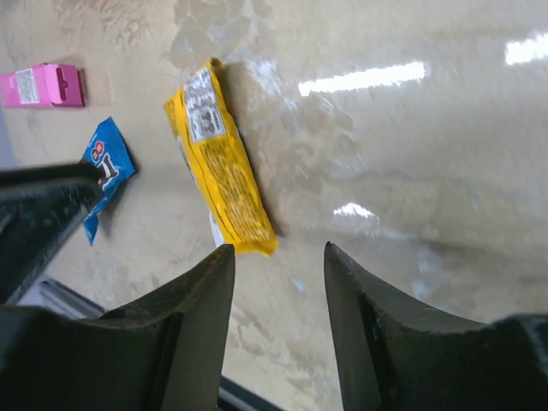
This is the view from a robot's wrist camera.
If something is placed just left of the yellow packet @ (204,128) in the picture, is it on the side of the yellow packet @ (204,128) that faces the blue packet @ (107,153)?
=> Yes.
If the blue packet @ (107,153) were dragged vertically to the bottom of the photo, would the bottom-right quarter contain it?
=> No.
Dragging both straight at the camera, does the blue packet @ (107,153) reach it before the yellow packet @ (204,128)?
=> No.
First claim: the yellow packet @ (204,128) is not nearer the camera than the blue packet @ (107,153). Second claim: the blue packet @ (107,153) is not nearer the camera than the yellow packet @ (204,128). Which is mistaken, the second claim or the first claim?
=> The first claim.
